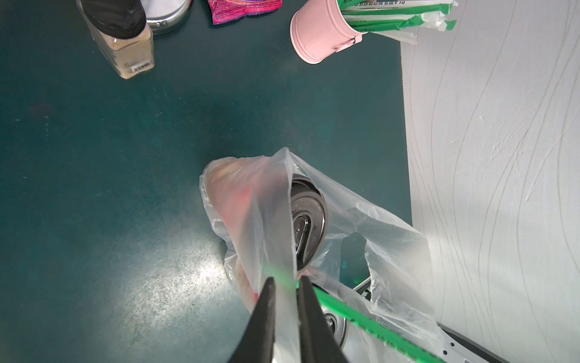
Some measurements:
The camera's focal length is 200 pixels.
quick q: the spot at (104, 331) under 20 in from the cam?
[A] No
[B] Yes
B

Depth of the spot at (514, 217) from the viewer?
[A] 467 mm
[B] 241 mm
A

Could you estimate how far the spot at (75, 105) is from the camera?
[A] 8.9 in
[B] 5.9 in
A

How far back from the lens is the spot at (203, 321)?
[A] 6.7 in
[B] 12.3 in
B

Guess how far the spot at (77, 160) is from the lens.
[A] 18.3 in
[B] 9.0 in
B

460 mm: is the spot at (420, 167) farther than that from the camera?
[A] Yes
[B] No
A

